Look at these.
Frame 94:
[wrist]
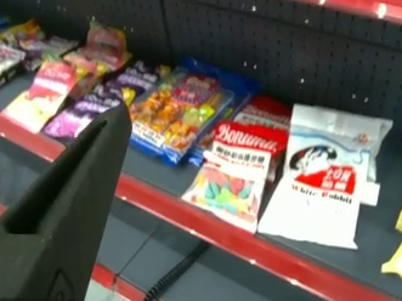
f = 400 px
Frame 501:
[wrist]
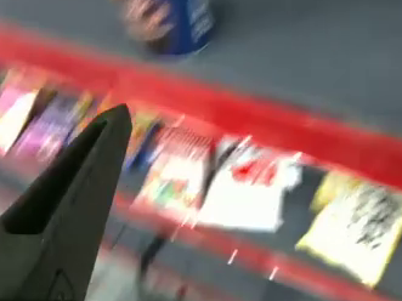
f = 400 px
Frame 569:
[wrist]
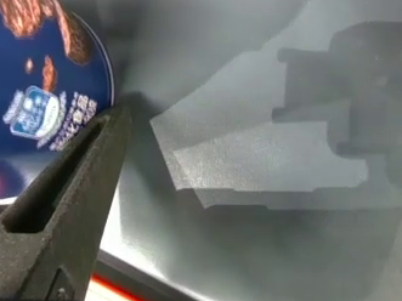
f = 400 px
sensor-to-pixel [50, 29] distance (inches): 3.9
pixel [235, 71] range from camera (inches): 5.4
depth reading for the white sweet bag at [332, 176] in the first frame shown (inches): 22.5
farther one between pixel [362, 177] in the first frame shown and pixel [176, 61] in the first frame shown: pixel [176, 61] in the first frame shown
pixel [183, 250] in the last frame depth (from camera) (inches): 5.3
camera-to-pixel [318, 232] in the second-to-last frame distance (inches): 24.6
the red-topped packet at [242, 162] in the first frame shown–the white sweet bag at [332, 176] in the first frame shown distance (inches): 5.5
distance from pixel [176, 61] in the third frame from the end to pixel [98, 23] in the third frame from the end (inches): 8.5
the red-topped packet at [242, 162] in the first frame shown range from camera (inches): 24.5
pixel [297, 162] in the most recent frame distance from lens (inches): 5.2
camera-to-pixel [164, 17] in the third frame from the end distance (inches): 31.8
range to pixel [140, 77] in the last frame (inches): 5.5
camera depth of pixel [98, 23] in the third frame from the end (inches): 37.2
